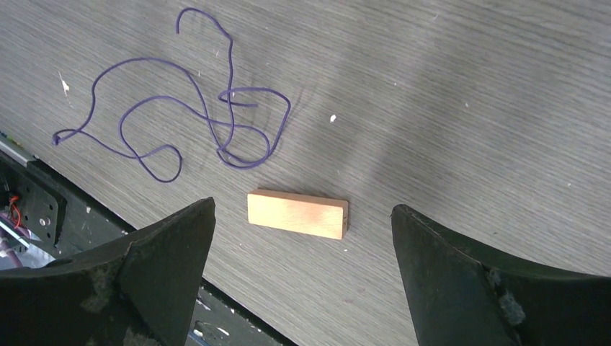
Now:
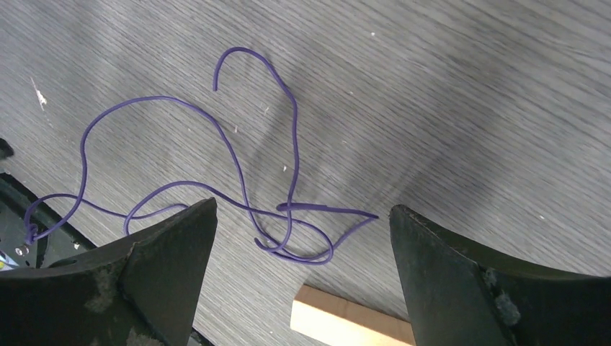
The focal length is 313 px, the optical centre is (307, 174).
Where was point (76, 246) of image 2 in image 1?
[88, 209]
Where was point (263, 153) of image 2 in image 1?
[218, 87]
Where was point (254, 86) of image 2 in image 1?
[208, 38]
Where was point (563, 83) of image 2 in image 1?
out of view
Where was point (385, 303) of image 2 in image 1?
[316, 187]
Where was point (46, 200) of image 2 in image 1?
[65, 174]
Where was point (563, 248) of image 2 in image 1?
[414, 103]
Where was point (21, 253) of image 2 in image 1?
[44, 223]
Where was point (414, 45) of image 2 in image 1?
out of view
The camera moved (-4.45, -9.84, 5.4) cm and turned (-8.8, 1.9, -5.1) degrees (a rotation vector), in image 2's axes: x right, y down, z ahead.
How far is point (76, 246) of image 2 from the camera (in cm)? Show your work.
Same point in image 1: (88, 209)
Lens distortion: small
With the camera's turn undone = (88, 209) rotated by (8.8, -1.9, 5.1) degrees = (72, 141)
Shift in y = 141 - 246 = -105 px
Pixels from centre = 141 - 174 = -33 px
Depth = (focal length · move down - pixels from centre · move ahead) / shift = (313 · (-9.84) - (-33) · 5.4) / (-105) = (-3079.92 - (-178.2)) / (-105) = -2901.72 / (-105) = 27.6 cm
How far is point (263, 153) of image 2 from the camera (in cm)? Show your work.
Same point in image 1: (218, 87)
Lens distortion: small
With the camera's turn undone = (218, 87) rotated by (8.8, -1.9, 5.1) degrees = (212, 22)
Shift in y = 22 - 153 = -131 px
Pixels from centre = 22 - 174 = -152 px
Depth = (focal length · move down - pixels from centre · move ahead) / shift = (313 · (-9.84) - (-152) · 5.4) / (-131) = (-3079.92 - (-820.8)) / (-131) = -2259.12 / (-131) = 17.2 cm
